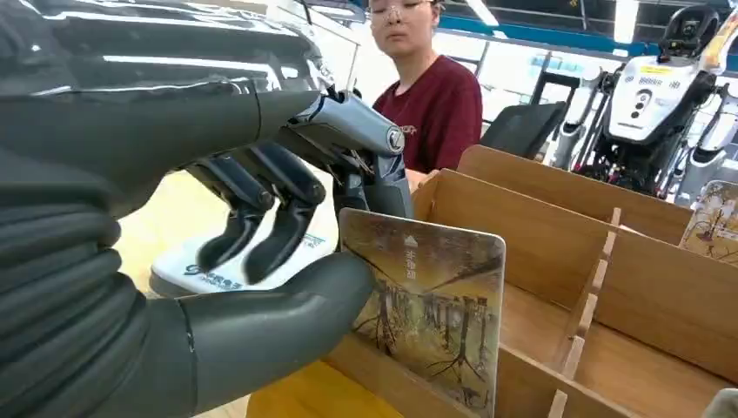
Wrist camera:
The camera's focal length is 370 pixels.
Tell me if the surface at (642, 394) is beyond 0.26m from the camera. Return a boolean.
false
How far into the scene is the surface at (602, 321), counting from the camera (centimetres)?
Somewhere near 18.1cm.
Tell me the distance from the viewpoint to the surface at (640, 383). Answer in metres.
Maybe 0.151m.
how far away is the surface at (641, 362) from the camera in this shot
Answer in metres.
Looks like 0.163m.
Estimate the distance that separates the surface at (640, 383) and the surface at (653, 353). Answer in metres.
Around 0.027m.
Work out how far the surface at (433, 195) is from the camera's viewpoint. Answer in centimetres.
The camera is 22.2cm from the surface at (433, 195).
